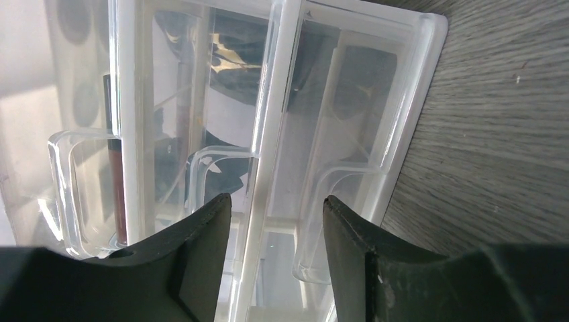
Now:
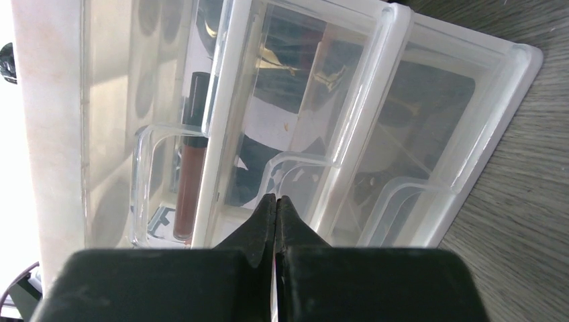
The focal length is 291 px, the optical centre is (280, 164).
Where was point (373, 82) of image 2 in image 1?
[278, 66]
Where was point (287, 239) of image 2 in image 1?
on the gripper
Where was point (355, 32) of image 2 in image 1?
[253, 17]
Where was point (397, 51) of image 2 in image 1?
[294, 32]
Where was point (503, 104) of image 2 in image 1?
[417, 76]
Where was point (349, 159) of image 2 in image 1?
[270, 148]
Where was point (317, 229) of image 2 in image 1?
[251, 222]
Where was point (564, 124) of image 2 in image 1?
[464, 89]
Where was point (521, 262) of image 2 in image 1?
[437, 236]
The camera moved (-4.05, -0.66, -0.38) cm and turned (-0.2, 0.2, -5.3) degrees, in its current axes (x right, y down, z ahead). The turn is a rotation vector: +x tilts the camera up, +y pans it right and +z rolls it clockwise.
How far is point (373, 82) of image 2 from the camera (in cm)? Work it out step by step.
Same point in image 1: (278, 66)
Lens distortion: small
Without the rotation = (278, 66) rotated by (0.2, -0.2, 5.3) degrees = (286, 65)
Shift in x = 286 - 373 = -87 px
Pixels from centre = 286 - 280 = 6 px
Depth = (focal length * move right - pixels from centre * move ahead) / shift = (291 * (-4.05) - 6 * (-0.38)) / (-87) = (-1178.55 - (-2.28)) / (-87) = -1176.27 / (-87) = 13.5 cm
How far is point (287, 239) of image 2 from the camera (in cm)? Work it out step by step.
Same point in image 1: it moves with the camera, so can't triangulate
Estimated depth: about 8.5 cm
